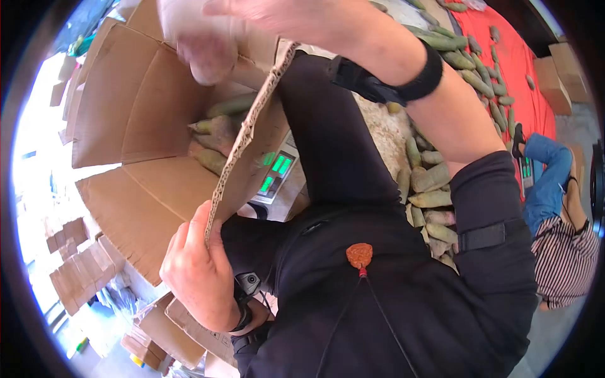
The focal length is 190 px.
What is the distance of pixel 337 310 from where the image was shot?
17.4 cm

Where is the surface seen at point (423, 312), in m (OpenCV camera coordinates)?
(0.099, 0.110, 0.126)

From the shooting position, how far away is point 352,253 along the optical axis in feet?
0.78

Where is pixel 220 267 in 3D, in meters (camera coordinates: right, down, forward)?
(-0.090, 0.077, 0.164)

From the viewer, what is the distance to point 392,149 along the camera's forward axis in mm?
706

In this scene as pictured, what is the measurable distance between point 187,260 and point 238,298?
129 mm

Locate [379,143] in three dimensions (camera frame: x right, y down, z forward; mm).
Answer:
(259, -174, 697)

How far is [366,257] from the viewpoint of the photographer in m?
0.23

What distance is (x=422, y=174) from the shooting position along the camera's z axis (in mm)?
627

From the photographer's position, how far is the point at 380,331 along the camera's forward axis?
13.0 cm

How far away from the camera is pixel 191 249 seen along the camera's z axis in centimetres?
14.1

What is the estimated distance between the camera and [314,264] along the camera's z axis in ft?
0.92

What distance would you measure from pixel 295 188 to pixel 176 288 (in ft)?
1.96

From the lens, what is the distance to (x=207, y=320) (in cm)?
14.4
